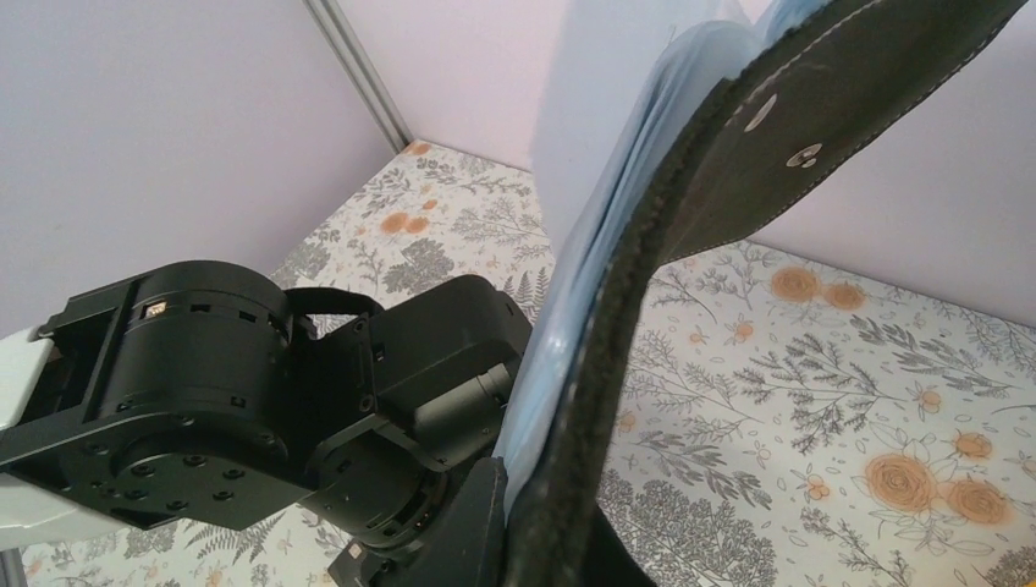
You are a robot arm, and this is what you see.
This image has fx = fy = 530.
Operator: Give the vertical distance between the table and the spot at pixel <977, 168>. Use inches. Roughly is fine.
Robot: 5 inches
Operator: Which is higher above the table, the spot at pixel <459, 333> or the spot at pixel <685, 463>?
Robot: the spot at pixel <459, 333>
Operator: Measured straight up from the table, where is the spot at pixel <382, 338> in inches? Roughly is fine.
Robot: 11 inches
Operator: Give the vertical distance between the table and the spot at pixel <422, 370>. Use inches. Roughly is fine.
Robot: 11 inches
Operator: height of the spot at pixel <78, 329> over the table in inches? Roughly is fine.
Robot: 13 inches
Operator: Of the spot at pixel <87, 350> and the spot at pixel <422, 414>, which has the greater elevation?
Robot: the spot at pixel <87, 350>
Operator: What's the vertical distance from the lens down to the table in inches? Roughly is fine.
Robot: 16 inches
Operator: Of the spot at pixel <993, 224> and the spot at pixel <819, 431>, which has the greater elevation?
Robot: the spot at pixel <993, 224>
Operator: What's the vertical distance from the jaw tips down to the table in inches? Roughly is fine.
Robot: 13 inches
